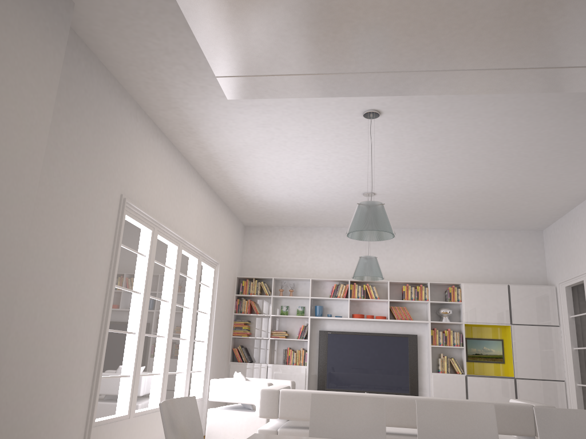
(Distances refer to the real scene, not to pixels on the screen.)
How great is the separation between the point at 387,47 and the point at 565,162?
3455 millimetres

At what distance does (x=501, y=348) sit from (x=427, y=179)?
3.57 metres

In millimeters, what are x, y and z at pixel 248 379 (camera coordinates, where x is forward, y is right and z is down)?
(7019, -621, 2368)

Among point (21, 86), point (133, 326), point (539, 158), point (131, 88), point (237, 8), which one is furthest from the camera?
point (539, 158)

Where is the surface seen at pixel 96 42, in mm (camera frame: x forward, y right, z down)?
(4081, -1581, -1344)

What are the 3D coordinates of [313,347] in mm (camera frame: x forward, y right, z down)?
(8794, 352, 2411)

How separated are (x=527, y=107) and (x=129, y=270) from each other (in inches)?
163

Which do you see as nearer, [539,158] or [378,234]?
[378,234]

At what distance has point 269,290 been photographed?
8968 millimetres

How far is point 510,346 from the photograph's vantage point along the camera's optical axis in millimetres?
8193

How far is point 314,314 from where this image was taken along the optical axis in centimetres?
895

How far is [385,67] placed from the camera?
12.8 feet

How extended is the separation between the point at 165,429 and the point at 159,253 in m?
3.76

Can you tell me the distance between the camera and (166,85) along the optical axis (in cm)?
469

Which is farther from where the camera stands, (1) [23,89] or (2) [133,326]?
(2) [133,326]

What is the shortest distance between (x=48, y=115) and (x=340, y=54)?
6.81 feet

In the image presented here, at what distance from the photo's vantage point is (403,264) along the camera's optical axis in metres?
9.09

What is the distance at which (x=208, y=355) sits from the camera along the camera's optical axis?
744cm

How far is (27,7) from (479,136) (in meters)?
4.30

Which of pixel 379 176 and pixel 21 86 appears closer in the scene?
pixel 21 86

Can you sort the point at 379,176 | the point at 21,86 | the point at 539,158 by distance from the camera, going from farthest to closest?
the point at 379,176
the point at 539,158
the point at 21,86

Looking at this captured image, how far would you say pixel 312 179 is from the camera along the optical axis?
6948 mm

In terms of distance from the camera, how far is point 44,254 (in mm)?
3613
